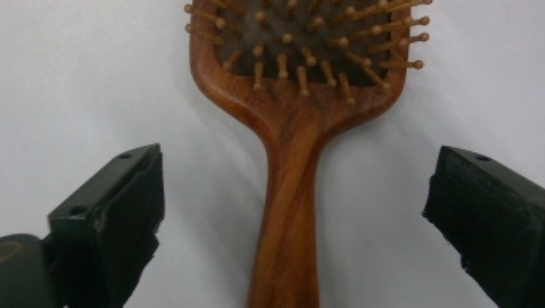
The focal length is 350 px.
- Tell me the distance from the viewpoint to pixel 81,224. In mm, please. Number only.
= 59
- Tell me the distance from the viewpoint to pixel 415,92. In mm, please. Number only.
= 147
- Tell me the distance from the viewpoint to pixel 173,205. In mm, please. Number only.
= 132
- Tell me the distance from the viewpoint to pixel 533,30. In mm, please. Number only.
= 155
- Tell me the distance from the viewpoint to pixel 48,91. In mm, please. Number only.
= 128
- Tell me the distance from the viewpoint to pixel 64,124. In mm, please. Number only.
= 128
